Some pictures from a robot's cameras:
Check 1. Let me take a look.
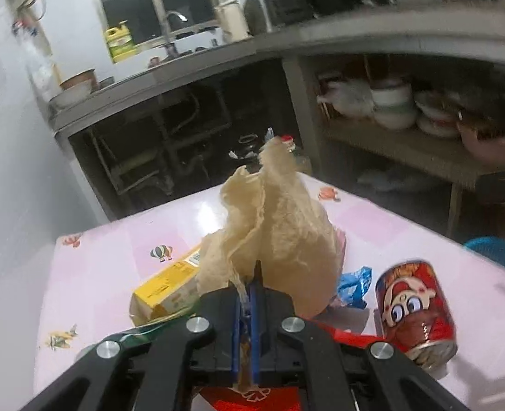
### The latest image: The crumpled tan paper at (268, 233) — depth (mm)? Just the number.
124

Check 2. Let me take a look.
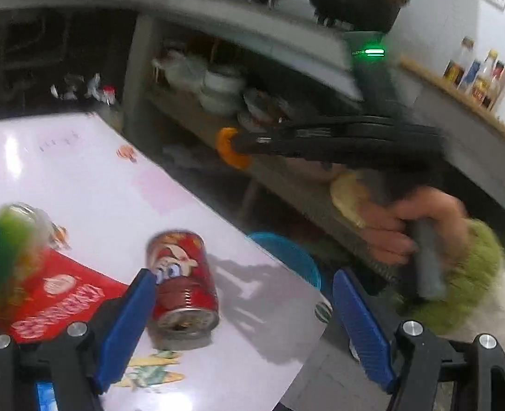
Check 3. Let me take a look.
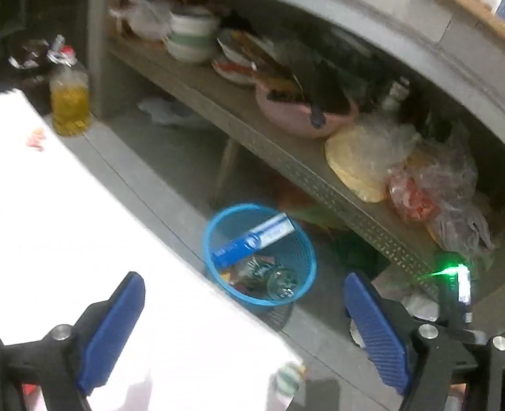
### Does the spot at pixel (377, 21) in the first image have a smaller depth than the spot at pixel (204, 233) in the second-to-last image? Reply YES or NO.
NO

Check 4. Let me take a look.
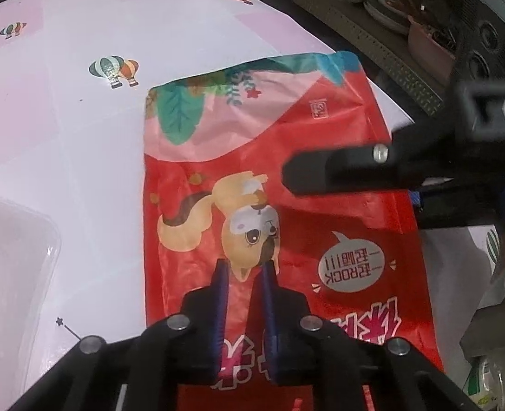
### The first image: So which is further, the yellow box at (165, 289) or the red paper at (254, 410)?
yellow box

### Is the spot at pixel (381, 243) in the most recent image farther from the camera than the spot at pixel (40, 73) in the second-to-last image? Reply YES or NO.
NO

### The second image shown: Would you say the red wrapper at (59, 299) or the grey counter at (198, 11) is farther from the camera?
grey counter

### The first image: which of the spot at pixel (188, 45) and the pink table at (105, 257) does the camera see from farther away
spot at pixel (188, 45)

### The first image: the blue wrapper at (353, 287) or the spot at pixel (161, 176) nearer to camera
blue wrapper at (353, 287)

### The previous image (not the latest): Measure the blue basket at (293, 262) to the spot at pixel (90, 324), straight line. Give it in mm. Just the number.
655

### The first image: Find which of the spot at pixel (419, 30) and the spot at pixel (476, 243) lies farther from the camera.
spot at pixel (476, 243)

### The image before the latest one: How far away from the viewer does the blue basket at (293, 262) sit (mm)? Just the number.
701

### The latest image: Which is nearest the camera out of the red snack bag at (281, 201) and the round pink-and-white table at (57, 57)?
red snack bag

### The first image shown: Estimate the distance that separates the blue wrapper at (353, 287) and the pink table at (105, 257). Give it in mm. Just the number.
453

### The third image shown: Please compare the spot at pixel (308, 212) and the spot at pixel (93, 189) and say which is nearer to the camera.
spot at pixel (93, 189)

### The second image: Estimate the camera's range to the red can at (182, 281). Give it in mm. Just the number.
234

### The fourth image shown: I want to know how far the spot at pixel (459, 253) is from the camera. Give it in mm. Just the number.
169

